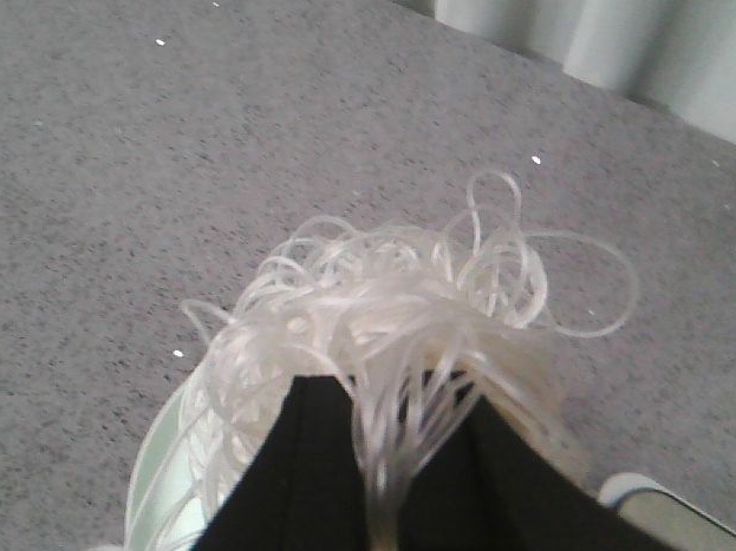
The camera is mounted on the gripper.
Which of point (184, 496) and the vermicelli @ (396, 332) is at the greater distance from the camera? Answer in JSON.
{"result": "point (184, 496)"}

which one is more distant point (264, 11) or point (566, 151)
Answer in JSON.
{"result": "point (264, 11)"}

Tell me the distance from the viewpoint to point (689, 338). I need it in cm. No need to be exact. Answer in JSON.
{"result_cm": 37}

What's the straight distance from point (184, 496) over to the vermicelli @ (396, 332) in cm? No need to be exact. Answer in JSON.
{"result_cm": 24}

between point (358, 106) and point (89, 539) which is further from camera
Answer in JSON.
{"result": "point (358, 106)"}

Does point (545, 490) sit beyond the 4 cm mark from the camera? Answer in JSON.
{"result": true}

